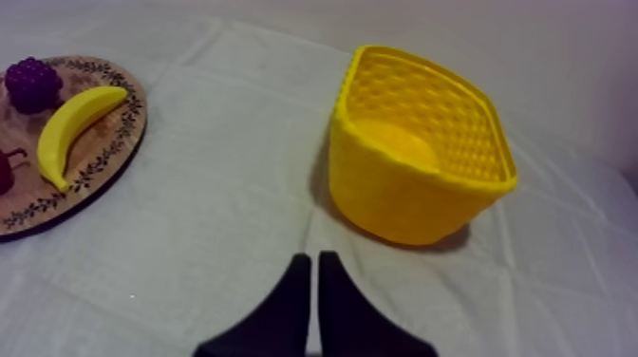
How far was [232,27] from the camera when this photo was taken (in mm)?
581

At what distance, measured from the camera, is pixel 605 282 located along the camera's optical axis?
1.310 ft

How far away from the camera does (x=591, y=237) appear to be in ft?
1.50

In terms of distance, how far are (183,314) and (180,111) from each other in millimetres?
244

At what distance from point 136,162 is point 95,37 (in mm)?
310

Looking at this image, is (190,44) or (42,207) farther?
(190,44)

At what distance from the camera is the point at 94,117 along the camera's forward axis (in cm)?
33.7

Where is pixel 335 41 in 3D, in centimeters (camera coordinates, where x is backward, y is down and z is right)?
(-61.6, -24.2, 1.1)

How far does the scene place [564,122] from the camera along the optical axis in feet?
2.07

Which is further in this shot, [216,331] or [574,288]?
[574,288]

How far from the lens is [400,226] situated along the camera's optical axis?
1.064ft

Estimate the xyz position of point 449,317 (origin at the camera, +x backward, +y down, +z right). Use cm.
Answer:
(-30.7, 12.6, 10.9)

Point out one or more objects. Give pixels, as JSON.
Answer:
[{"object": "basket", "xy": [418, 152]}]

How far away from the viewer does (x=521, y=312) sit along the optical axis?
330mm

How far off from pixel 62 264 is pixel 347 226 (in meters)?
0.26

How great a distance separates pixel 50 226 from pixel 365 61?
0.37 metres

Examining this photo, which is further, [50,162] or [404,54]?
[404,54]

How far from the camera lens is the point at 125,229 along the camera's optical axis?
278 millimetres
